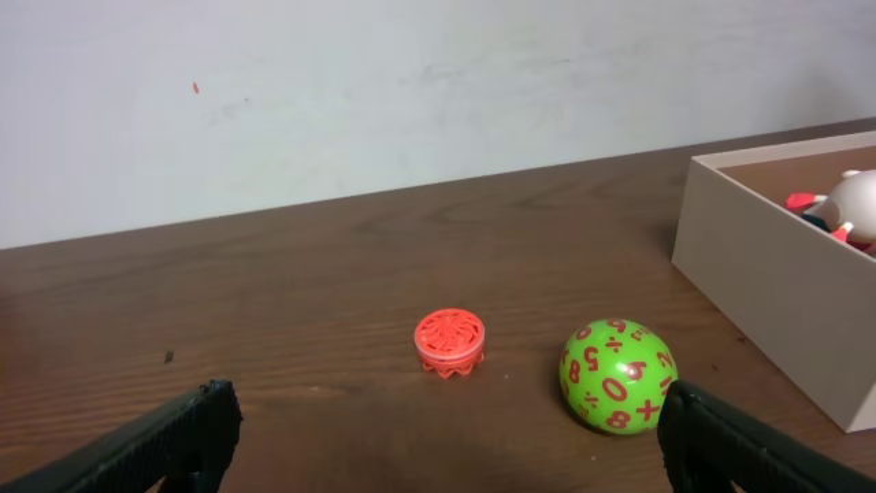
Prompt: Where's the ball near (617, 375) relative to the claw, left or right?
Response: Right.

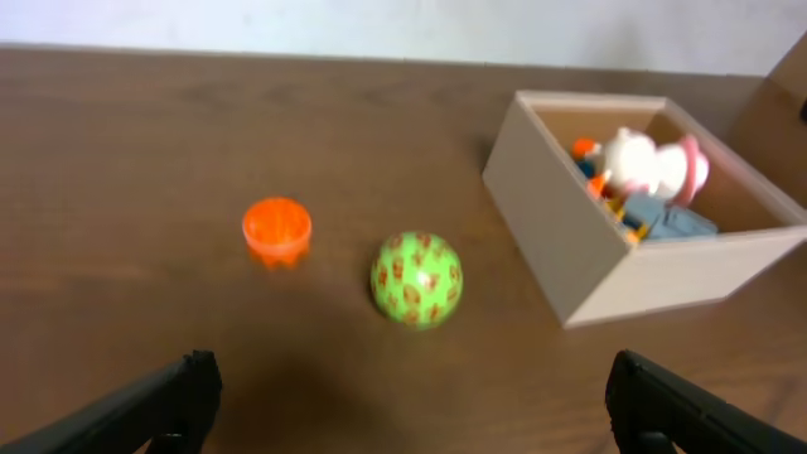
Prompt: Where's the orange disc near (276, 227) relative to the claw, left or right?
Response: Left.

